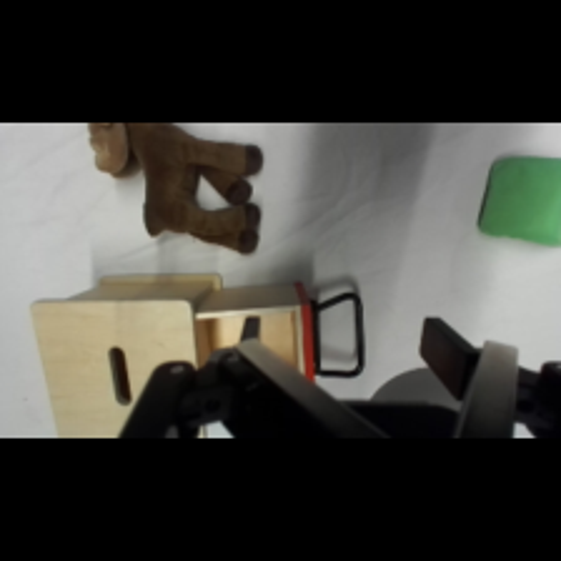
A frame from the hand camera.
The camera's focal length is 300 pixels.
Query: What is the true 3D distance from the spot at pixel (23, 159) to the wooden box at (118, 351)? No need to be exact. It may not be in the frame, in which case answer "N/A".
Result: 26 centimeters
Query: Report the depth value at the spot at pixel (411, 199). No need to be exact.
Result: 33 centimeters
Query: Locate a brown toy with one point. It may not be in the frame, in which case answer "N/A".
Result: (189, 186)
